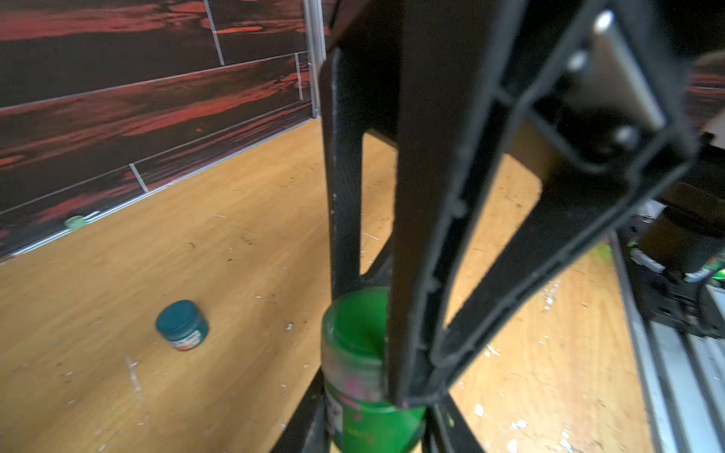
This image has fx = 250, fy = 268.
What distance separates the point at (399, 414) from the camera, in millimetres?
65 mm.
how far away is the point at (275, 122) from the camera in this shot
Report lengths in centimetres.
66.4 cm.
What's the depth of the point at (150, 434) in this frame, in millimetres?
197 mm.
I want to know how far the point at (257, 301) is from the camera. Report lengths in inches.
11.2 in.
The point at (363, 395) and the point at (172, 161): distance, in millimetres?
593 mm.
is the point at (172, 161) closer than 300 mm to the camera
No.
